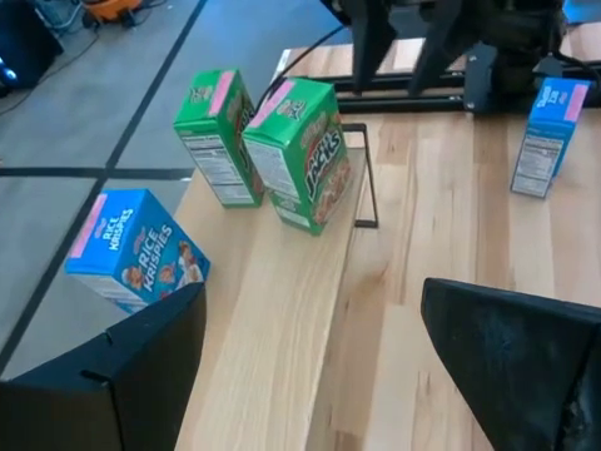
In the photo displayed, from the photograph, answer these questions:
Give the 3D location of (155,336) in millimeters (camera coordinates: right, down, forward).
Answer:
(-26, 20, 72)

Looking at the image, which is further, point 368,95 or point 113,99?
point 113,99

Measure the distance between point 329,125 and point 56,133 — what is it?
103.49 inches

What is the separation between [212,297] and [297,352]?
9.9 centimetres

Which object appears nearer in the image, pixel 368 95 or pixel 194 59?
pixel 368 95

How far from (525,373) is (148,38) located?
3253 millimetres

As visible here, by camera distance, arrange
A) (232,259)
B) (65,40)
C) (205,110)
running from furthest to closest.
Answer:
(65,40) → (232,259) → (205,110)

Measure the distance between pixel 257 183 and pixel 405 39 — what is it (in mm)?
522

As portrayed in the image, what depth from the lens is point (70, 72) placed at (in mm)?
2810

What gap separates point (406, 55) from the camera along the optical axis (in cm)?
73.1

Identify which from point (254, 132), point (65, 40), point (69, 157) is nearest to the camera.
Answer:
point (254, 132)

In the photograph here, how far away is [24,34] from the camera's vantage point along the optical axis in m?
2.736

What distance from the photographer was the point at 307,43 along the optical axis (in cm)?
232.0

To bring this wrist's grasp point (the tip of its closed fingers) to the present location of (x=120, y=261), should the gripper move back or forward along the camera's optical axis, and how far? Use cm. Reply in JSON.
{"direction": "forward", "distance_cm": 16.1}

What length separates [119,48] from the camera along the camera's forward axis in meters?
2.827

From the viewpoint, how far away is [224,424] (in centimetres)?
30.9

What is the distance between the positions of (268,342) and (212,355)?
51 millimetres

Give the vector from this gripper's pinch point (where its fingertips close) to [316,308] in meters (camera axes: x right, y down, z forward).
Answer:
(0.009, 0.051, 0.237)

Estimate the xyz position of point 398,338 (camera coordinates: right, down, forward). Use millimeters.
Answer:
(110, 128, 464)

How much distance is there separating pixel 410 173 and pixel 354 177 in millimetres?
202

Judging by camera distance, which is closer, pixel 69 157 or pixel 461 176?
pixel 461 176

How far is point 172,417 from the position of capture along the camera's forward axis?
0.080 meters

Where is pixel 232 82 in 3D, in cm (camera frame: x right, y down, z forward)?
(-6.0, -12.4, 35.0)

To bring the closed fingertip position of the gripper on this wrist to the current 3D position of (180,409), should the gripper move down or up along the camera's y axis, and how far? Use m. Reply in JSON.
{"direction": "down", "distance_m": 0.019}

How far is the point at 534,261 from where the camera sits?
1.572ft

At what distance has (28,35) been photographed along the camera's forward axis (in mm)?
2754

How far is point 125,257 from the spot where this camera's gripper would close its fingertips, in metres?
0.207
